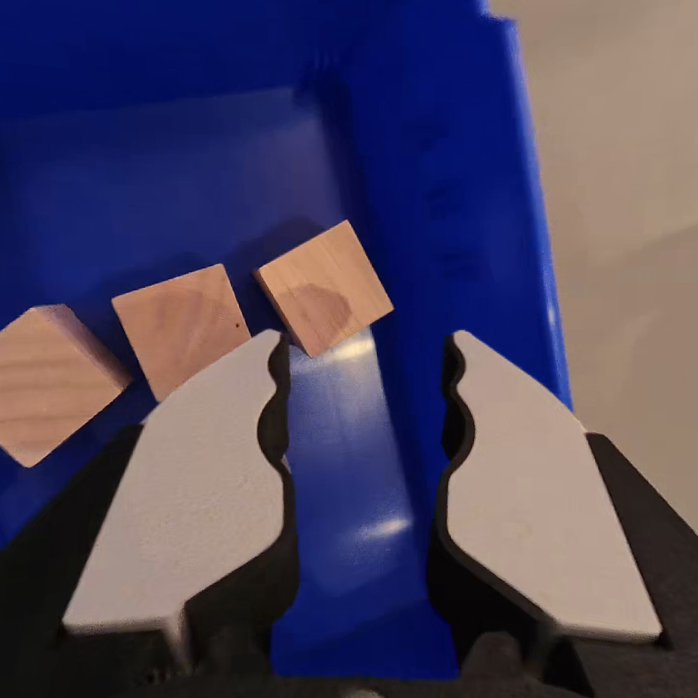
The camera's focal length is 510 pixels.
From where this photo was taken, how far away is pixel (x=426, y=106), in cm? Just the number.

17.3

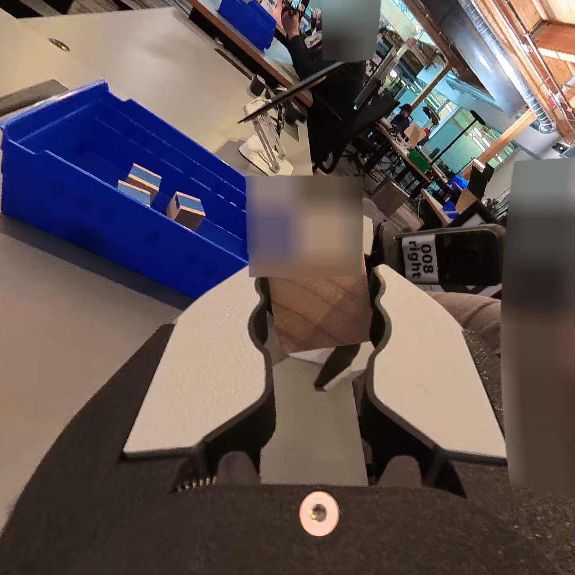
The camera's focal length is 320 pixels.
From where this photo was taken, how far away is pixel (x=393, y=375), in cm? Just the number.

7.5

